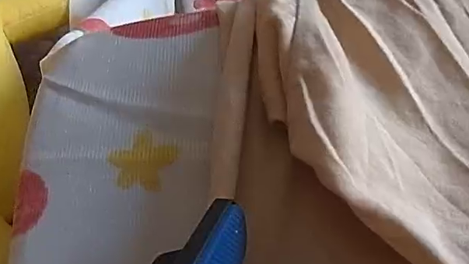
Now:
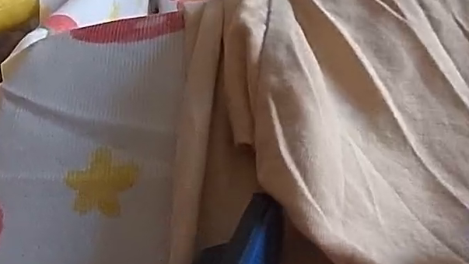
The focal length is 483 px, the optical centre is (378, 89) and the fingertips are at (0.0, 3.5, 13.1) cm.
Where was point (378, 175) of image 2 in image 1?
[399, 148]
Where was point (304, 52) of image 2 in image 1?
[330, 40]
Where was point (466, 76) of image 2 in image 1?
out of view
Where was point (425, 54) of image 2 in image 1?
[439, 44]
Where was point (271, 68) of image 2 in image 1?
[301, 53]
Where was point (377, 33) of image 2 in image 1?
[396, 25]
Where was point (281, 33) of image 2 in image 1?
[309, 23]
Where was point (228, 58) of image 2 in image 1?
[261, 47]
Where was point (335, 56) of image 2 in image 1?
[359, 45]
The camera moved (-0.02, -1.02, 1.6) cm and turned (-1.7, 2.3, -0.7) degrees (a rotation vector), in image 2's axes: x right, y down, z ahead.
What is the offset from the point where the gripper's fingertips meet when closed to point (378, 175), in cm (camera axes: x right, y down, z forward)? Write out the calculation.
Match in image 1: (399, 148)
Lens distortion: small
With the camera's turn undone = (399, 148) rotated by (1.7, -2.3, 0.7) degrees = (379, 134)
Shift in y = 134 - 175 = -41 px
Pixels from centre = 134 - 89 = 45 px
Depth = (focal length * move down - pixels from centre * move ahead) / shift = (483 * (-1.02) - 45 * 1.6) / (-41) = (-492.66 - 72) / (-41) = -564.66 / (-41) = 13.8 cm
Right of the camera = (x - centre x) * depth / focal length = (378 - 378) * 13.8 / 483 = 0.0 cm
Down from the camera = (y - centre y) * depth / focal length = (175 - 89) * 13.8 / 483 = 2.5 cm
Offset = (right, down, depth) - fingertips = (0.0, 2.5, 13.8) - (0.0, 3.5, 13.1) = (0.0, -1.0, 0.7) cm
Would the fingertips close on that exact spot? maybe
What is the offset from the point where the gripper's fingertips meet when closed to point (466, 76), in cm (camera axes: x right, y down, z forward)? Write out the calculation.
Match in image 1: out of view, so can't triangulate
Depth by eye ~ 16.4 cm
Right of the camera = (x - centre x) * depth / focal length = (466 - 378) * 16.4 / 483 = 3.0 cm
Down from the camera = (y - centre y) * depth / focal length = (76 - 89) * 16.4 / 483 = -0.4 cm
Offset = (right, down, depth) - fingertips = (3.0, -0.4, 16.4) - (0.0, 3.5, 13.1) = (3.0, -3.9, 3.3) cm
Would the fingertips close on that exact spot? no
